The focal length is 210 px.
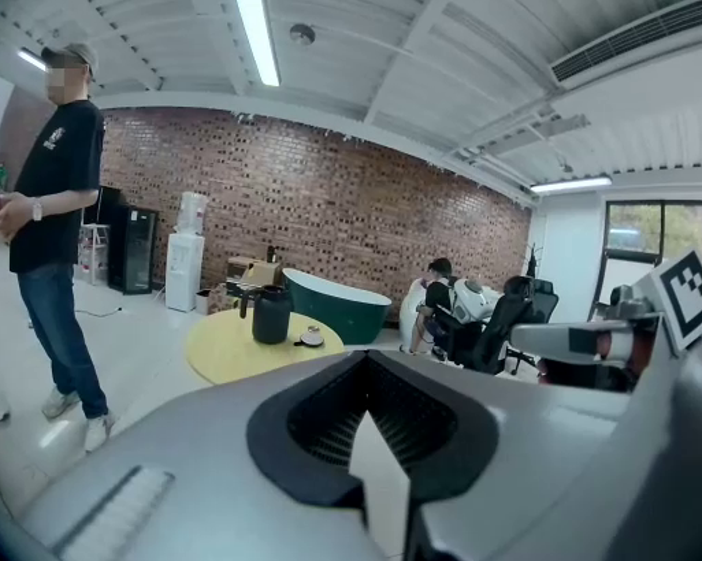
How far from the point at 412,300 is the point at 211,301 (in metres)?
2.271

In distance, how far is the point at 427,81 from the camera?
1427 mm

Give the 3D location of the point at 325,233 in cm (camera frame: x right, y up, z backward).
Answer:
(-32.2, 57.1, -246.7)

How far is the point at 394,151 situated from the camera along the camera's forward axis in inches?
92.53

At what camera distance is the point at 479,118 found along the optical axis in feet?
5.612

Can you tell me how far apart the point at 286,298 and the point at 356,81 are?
2.445 meters

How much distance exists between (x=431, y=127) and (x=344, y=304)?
2570 millimetres

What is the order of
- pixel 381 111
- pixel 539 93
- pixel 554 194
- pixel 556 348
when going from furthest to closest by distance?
pixel 554 194 > pixel 381 111 > pixel 539 93 > pixel 556 348

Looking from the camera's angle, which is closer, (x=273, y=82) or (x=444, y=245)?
(x=273, y=82)

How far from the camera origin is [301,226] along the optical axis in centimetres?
240.9

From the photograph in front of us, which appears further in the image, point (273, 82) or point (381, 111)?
point (381, 111)

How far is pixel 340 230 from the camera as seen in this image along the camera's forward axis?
248.6cm

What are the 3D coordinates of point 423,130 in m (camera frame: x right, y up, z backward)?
(0.990, 2.103, -2.339)

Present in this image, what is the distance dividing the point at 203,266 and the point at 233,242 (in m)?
0.504

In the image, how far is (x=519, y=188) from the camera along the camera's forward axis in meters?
2.783

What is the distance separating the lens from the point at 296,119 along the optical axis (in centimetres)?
207.7

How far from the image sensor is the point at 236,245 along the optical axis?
92.13 inches

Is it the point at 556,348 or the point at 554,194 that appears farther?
the point at 554,194

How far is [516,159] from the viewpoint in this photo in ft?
7.217

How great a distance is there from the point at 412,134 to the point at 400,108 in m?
0.458

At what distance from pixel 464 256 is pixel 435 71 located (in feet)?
8.036

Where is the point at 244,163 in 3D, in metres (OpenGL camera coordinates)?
(-1.318, 1.367, -2.135)

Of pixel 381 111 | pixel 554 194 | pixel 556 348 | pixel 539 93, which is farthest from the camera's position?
pixel 554 194
